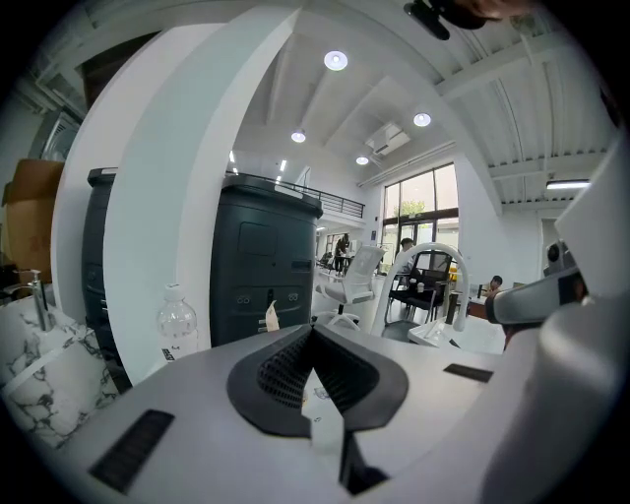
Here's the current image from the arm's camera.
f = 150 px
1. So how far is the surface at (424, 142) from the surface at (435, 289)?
roughly 5480 millimeters
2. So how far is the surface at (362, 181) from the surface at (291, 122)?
roughly 3969 millimeters
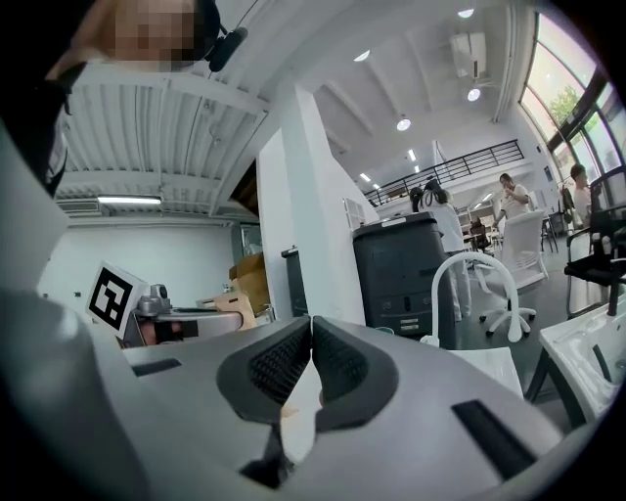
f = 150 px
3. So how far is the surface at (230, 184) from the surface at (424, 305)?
roughly 2816 millimeters
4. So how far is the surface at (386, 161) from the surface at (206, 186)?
roughly 6052 millimeters
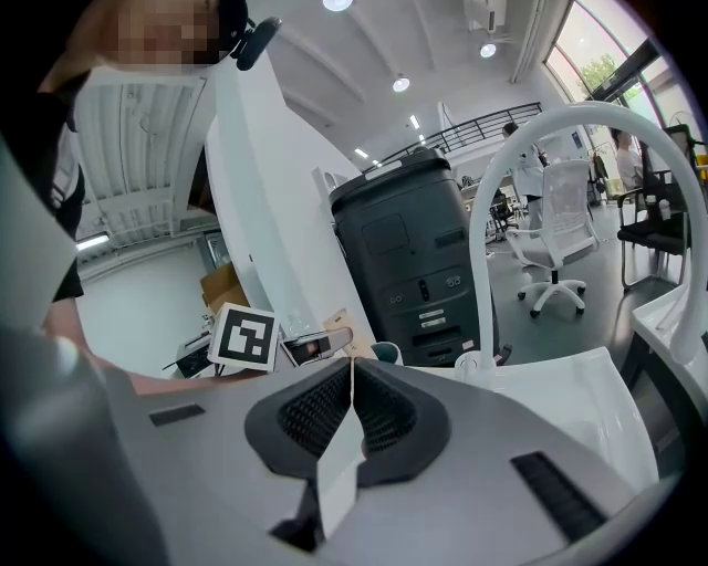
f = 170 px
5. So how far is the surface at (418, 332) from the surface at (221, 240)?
roughly 2251 millimeters
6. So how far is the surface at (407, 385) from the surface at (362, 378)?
roughly 32 millimeters
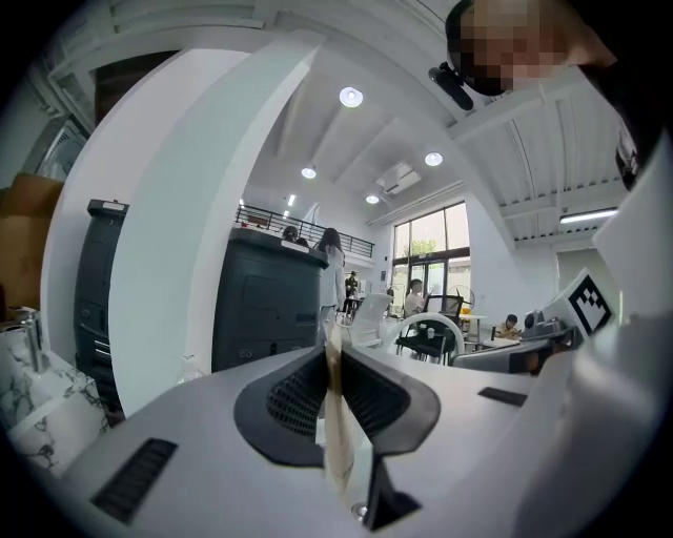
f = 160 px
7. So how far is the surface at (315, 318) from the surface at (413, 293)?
roughly 2454 millimeters
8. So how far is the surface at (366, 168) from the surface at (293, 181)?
roughly 2765 millimeters
